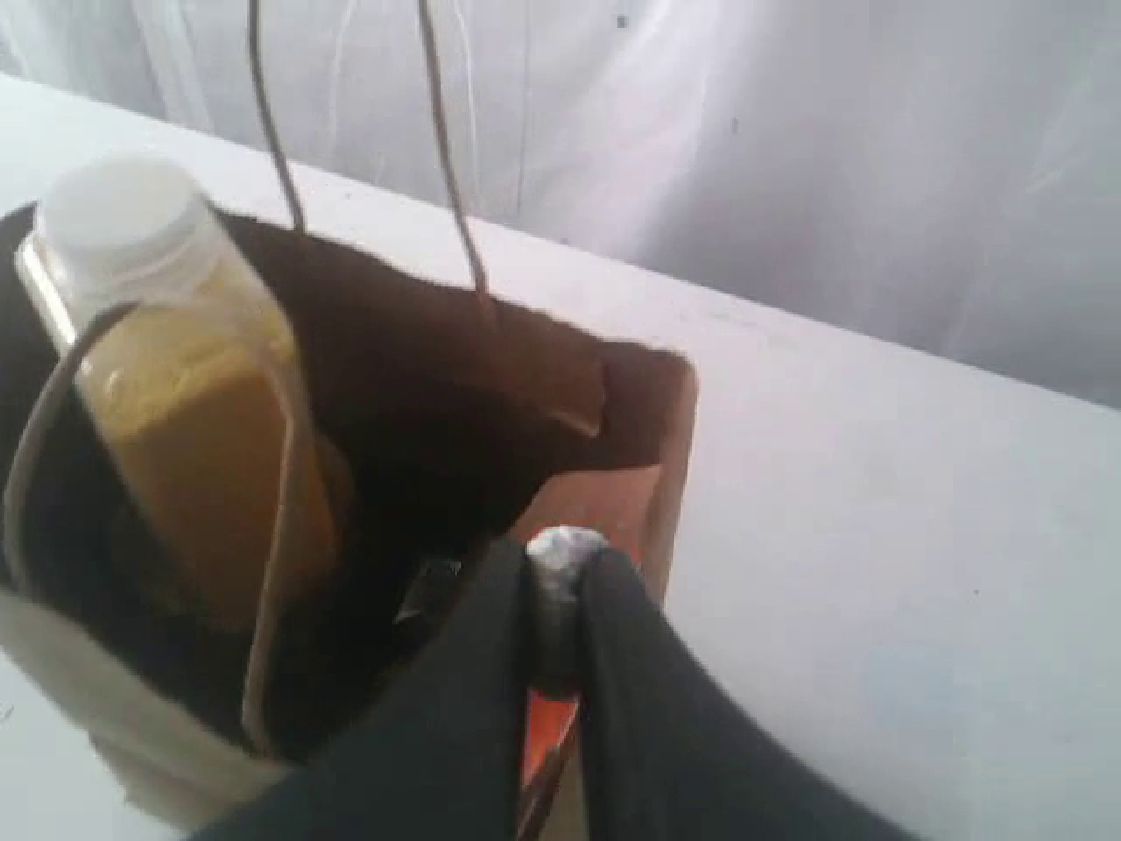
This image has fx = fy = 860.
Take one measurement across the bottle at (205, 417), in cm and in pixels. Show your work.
True span ~ 12.8 cm
Opposite edges: (95, 163), (265, 555)
Apparent span = sqrt((265 - 95)**2 + (555 - 163)**2) = 427 px
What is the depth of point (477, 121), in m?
0.74
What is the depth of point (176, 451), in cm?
23.1
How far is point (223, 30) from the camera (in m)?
0.77
